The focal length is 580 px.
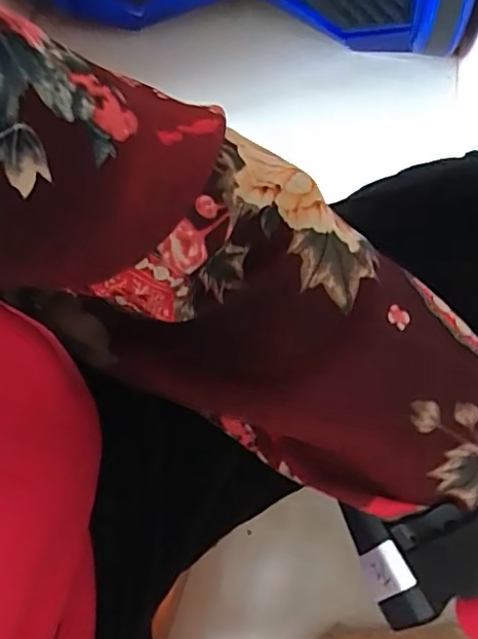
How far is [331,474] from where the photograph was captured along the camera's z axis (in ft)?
0.768

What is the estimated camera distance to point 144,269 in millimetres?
212

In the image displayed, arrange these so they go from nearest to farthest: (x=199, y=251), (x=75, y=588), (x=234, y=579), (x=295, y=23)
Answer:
(x=199, y=251), (x=75, y=588), (x=234, y=579), (x=295, y=23)

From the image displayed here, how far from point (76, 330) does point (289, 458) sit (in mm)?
109

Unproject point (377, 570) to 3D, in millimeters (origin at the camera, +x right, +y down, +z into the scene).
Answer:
(63, 113, 266)

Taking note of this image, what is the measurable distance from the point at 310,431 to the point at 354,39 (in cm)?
70.3

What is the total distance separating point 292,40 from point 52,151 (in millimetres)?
735

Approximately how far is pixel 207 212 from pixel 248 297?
37 millimetres

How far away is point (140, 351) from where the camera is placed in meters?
0.249

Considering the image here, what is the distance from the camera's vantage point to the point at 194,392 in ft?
0.792

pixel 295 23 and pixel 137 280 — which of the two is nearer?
pixel 137 280

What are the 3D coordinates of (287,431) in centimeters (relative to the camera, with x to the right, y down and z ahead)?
(1.9, 4.2, 22.3)

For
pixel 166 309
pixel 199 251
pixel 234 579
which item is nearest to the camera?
pixel 199 251

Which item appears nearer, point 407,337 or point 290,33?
point 407,337

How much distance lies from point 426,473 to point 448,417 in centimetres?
2.4

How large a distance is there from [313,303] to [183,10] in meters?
0.759

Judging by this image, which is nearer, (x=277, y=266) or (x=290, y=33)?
(x=277, y=266)

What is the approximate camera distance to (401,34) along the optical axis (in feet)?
2.472

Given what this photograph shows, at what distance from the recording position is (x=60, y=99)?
180 mm

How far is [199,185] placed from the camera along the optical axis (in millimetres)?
208

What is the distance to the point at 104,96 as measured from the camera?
0.192 m

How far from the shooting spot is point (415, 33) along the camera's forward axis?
764mm

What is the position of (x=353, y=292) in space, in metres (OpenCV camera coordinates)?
(0.044, -0.011, 0.220)
